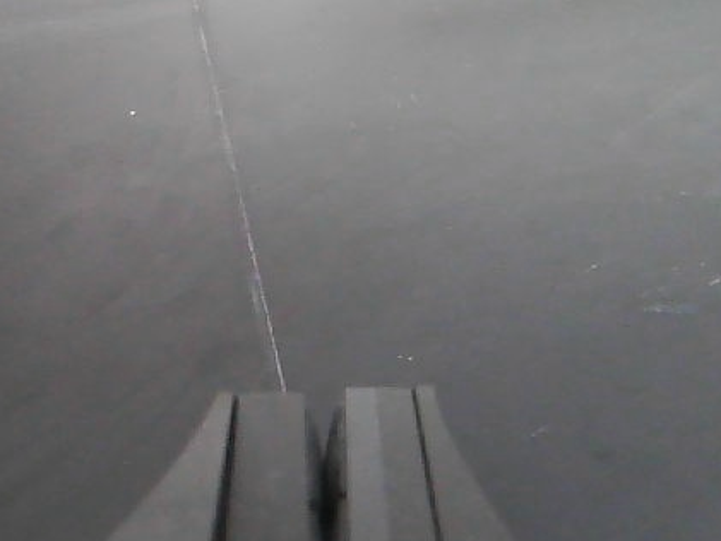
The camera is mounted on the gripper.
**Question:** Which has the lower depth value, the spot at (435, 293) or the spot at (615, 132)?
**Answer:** The spot at (435, 293).

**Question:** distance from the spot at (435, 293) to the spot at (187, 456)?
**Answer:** About 252 mm.

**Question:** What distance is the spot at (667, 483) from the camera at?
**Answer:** About 270 mm.

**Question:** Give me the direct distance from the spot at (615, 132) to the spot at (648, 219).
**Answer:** About 76 mm.

